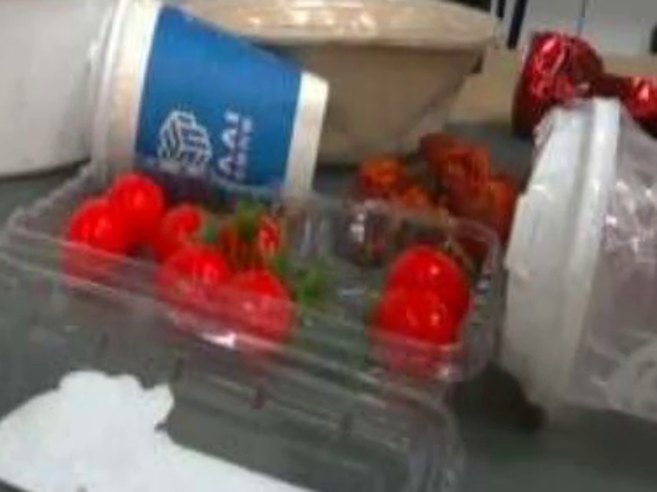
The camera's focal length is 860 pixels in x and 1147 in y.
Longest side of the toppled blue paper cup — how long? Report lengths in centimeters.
11.5 centimeters.
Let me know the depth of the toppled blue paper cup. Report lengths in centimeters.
43.3 centimeters.
